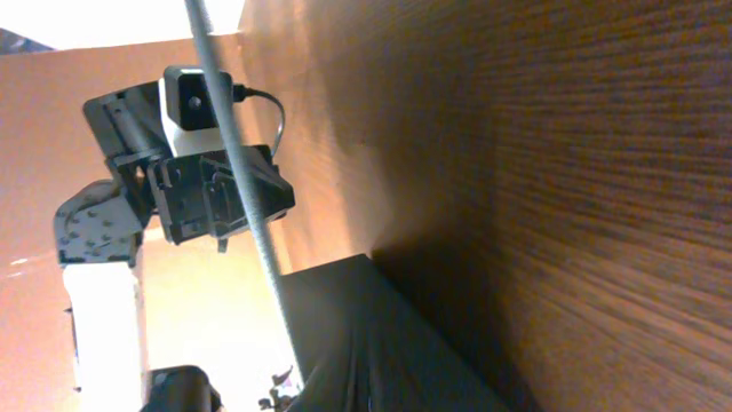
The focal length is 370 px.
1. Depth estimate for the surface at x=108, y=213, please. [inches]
roughly 12.3 in
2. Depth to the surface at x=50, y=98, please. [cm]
roughly 74.3 cm
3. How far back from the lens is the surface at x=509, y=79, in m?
roughly 0.122 m
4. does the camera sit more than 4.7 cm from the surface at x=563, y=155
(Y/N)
Y
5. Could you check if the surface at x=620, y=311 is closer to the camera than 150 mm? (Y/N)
Y
